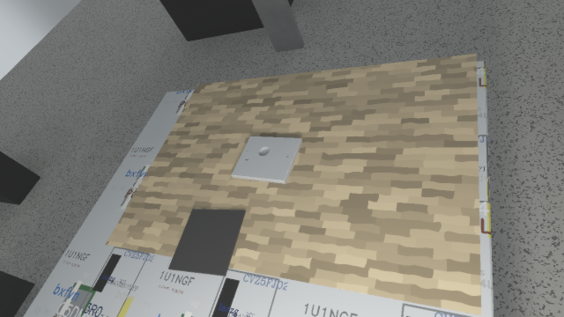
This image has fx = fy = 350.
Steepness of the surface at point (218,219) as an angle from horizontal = 0°
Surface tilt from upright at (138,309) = 90°
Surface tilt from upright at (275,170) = 90°
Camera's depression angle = 46°
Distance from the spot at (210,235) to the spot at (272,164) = 15.9cm
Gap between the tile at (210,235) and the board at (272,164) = 6.0cm
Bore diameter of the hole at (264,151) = 2.1cm
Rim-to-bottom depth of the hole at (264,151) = 0.7cm
